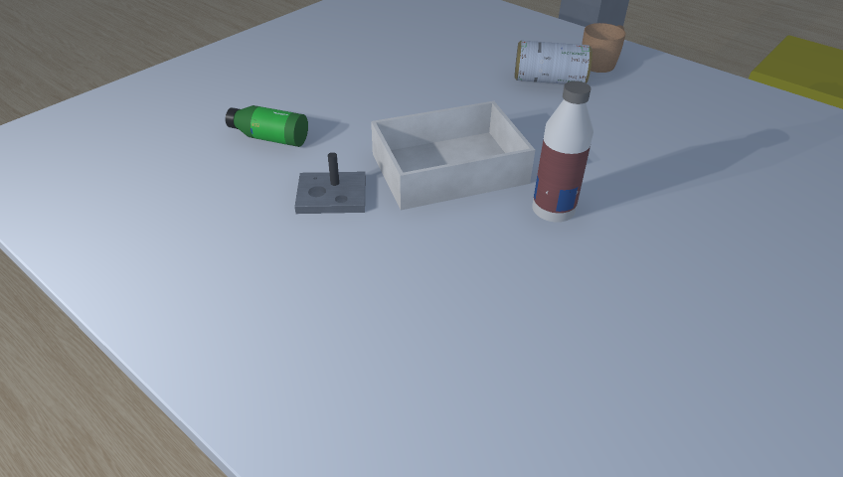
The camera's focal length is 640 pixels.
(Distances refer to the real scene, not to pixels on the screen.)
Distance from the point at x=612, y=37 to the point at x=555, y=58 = 17 cm
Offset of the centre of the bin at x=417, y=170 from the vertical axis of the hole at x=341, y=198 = 17 cm
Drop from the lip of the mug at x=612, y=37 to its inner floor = 6 cm
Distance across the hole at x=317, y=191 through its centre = 2 cm
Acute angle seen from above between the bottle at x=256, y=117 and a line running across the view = 17 deg
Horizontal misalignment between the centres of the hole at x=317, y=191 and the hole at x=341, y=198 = 4 cm
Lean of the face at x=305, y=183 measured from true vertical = 89 deg
